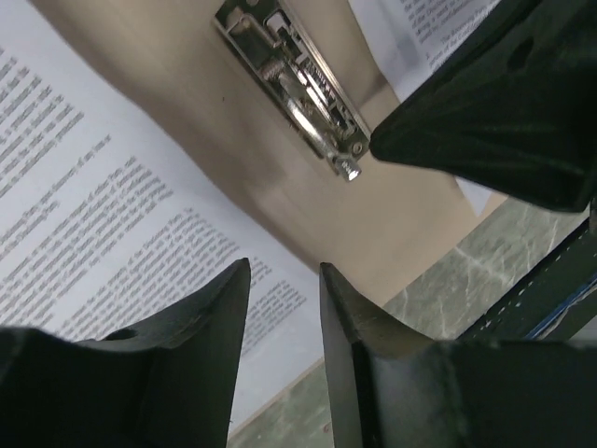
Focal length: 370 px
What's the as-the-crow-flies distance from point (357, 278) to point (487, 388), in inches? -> Approx. 8.3in
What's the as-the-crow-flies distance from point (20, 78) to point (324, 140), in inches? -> Approx. 5.2in
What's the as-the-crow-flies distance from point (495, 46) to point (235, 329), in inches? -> Approx. 4.5in
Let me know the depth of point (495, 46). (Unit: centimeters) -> Approx. 10.3cm
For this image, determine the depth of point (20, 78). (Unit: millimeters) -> Approx. 138mm
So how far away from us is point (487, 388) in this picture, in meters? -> Approx. 0.031m
